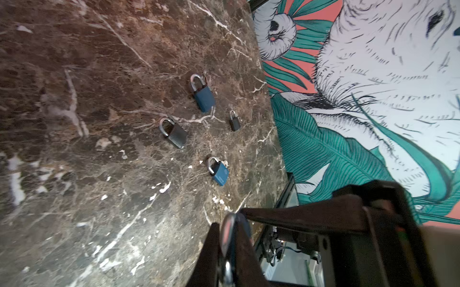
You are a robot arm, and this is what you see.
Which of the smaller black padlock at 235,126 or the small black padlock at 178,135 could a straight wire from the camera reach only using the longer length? the smaller black padlock
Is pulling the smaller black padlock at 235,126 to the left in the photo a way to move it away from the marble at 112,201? no
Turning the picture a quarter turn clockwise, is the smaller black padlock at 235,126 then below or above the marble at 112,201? below
